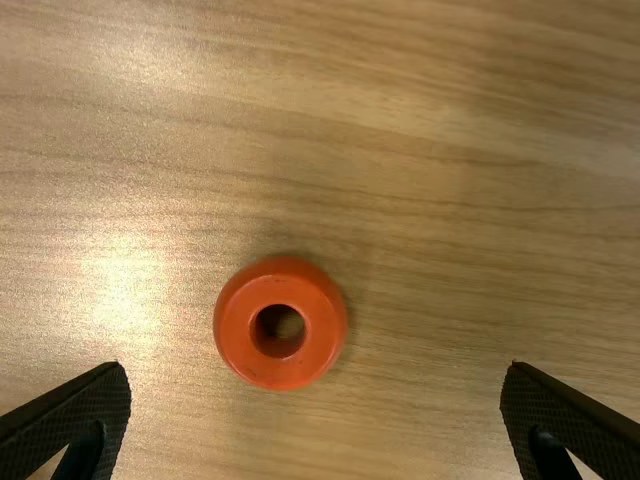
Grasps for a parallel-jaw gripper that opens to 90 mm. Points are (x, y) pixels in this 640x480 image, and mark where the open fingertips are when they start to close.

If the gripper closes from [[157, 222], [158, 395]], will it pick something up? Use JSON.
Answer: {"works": false, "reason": "misses"}

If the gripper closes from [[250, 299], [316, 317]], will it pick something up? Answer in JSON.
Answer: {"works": false, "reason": "too_narrow"}

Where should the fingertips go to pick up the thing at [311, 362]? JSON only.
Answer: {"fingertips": [[186, 301], [375, 328]]}

